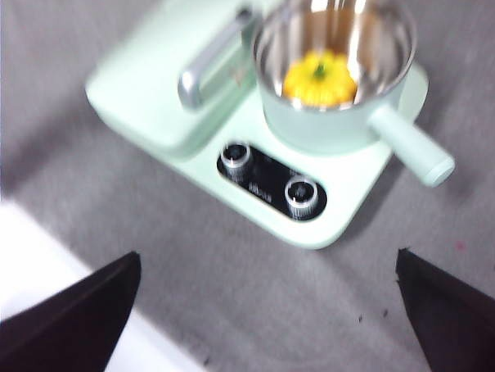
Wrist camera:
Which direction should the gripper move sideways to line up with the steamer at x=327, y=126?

Right.

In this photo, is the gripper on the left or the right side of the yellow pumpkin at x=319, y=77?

Left.

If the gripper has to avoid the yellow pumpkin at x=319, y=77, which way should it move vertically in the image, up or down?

Down.

